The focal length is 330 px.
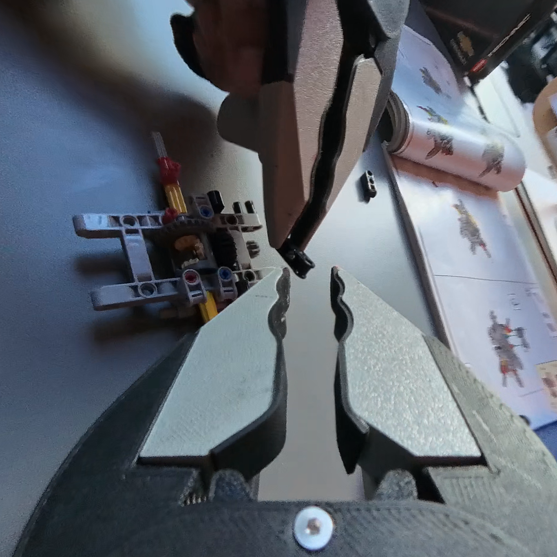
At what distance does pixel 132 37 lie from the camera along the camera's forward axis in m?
0.229

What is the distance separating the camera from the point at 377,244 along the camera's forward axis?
0.252 meters

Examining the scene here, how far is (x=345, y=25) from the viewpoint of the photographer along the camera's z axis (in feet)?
0.529

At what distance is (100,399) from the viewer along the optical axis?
0.136m

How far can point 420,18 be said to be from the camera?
51.0cm

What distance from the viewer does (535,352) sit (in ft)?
0.927

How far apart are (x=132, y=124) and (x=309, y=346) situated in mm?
160

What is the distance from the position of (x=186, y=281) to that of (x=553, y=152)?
0.448 m

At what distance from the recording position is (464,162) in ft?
1.053

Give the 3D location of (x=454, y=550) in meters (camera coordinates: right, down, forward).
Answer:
(0.026, 0.039, 0.042)

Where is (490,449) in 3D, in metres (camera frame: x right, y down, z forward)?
(0.042, 0.034, 0.059)

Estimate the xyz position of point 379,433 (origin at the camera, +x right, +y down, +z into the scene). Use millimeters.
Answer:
(21, 32, 64)

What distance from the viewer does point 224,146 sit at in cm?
22.4

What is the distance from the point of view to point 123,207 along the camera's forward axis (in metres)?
0.176
